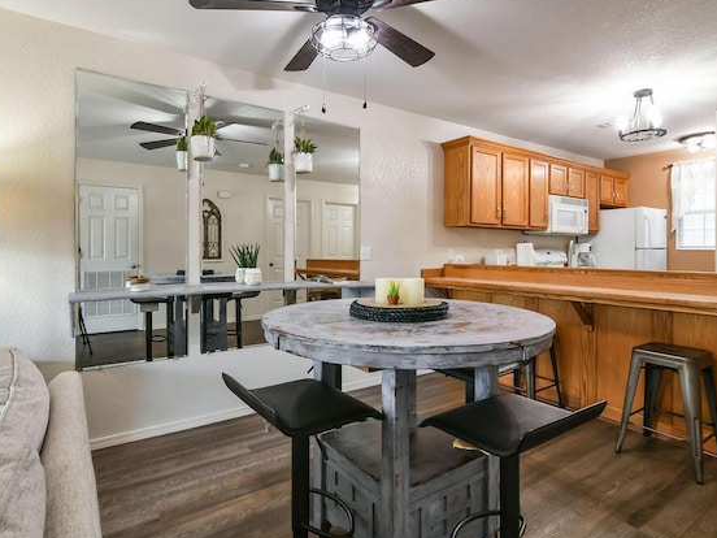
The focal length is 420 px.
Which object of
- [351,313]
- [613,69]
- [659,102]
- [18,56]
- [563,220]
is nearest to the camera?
[351,313]

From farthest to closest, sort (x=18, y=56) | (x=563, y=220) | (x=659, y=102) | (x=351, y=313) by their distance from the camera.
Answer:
(x=563, y=220)
(x=659, y=102)
(x=18, y=56)
(x=351, y=313)

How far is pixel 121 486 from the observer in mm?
2054

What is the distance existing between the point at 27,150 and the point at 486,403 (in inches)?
105

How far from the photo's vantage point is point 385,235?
3.73 metres

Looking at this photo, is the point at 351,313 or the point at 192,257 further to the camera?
the point at 192,257

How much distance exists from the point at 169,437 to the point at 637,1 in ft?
11.8

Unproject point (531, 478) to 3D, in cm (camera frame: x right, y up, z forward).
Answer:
(87, -105, 210)

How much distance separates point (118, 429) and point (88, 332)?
61 cm

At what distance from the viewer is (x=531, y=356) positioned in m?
1.20

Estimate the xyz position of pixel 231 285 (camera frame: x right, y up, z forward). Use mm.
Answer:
(-870, -112, 2893)

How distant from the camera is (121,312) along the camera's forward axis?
2571 millimetres

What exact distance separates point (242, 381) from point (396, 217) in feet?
6.25

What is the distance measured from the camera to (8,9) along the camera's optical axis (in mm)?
2246

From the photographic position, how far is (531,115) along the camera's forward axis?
12.9 ft

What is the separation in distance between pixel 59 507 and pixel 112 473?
1.78m

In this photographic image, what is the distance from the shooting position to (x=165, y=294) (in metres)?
2.55

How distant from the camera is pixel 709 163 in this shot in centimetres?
487

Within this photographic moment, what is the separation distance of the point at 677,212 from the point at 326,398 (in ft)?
18.5

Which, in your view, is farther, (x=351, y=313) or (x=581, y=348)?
(x=581, y=348)

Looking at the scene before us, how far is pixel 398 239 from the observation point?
382 cm

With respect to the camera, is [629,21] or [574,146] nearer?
[629,21]

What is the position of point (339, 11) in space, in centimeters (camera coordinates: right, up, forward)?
(-8, 117, 190)
